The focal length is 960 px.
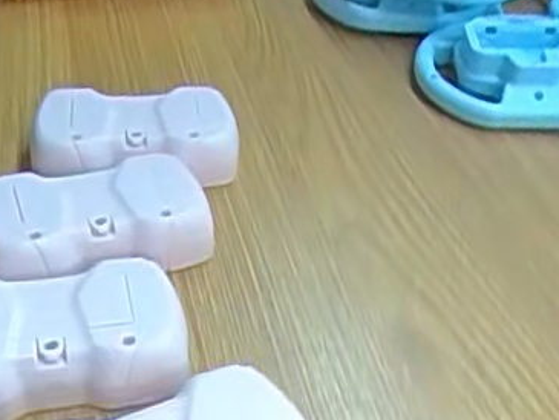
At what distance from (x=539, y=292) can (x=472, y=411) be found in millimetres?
81

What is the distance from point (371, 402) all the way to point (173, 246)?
0.10 metres

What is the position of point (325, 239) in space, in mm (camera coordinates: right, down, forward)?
(19, 12, 393)

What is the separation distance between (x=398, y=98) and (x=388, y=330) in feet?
0.66

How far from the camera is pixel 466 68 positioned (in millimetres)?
525

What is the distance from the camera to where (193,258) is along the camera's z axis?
0.37m

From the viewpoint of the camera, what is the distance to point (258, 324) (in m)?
0.35

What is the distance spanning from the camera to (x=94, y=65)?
650 mm

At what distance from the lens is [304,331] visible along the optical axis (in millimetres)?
343

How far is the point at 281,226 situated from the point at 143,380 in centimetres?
11.3

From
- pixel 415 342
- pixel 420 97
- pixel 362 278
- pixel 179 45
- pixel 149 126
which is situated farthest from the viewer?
pixel 179 45

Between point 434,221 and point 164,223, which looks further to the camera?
point 434,221

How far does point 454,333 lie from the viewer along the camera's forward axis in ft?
1.15

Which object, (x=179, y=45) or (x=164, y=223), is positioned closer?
(x=164, y=223)

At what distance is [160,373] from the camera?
304 millimetres

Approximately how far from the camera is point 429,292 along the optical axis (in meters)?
0.37

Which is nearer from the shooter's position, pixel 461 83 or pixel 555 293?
pixel 555 293

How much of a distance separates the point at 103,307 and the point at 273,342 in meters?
0.06

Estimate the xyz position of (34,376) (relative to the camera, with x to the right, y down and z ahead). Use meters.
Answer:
(-0.076, 0.051, 0.297)

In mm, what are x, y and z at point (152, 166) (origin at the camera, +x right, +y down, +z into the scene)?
(-52, -18, 394)

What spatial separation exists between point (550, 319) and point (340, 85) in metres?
0.21

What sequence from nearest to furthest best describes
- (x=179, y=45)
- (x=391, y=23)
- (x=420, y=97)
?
(x=420, y=97), (x=391, y=23), (x=179, y=45)

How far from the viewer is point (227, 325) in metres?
0.35
